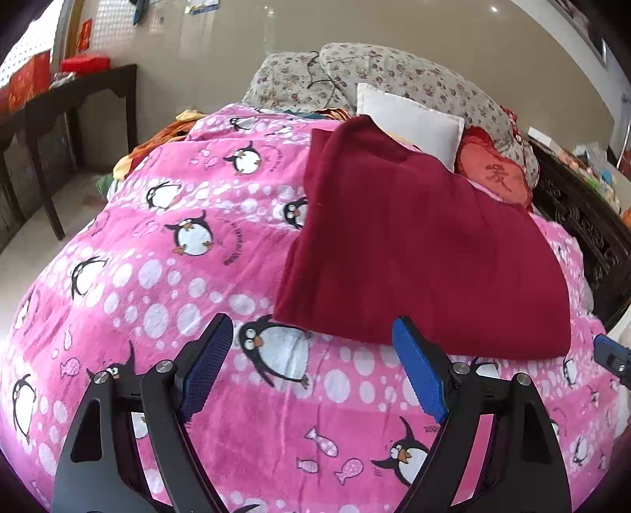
<question>Distance from camera: which is greater, pixel (252, 102) or pixel (329, 462)?</question>
<answer>pixel (252, 102)</answer>
<question>Which of pixel (383, 416) or pixel (171, 131) is the shorter distance from the camera?</question>
<answer>pixel (383, 416)</answer>
<question>please estimate depth for pixel (295, 58)</question>
<answer>683 mm</answer>
<question>Is pixel (150, 121) more remote from the camera than pixel (450, 146)? Yes or no?</question>
<answer>yes</answer>
<question>I'm wondering how far pixel (450, 146) is from pixel (329, 462).</question>
<answer>896 mm</answer>
